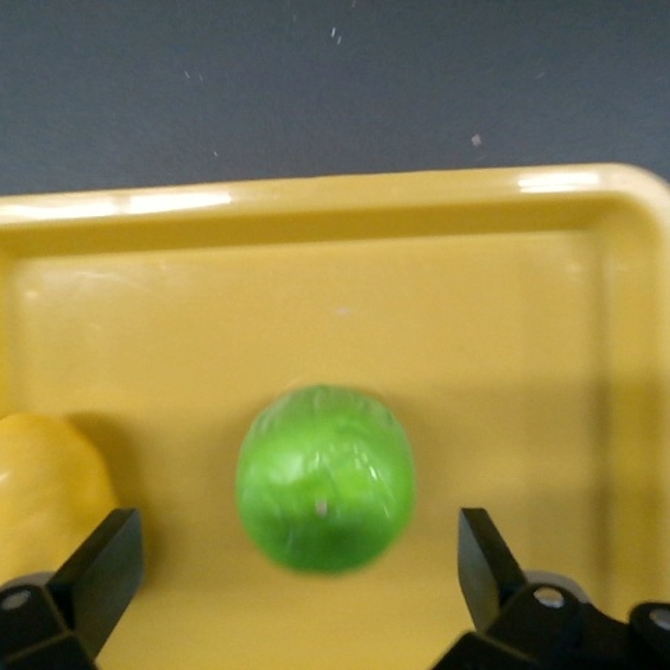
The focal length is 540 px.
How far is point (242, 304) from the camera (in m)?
0.255
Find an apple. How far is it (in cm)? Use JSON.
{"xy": [327, 478], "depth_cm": 18.6}
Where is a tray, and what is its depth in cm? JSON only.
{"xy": [292, 208], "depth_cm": 22.5}
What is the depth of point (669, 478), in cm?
22.9
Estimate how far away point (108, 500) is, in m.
0.237
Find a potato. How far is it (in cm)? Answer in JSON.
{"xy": [30, 497], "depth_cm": 21.2}
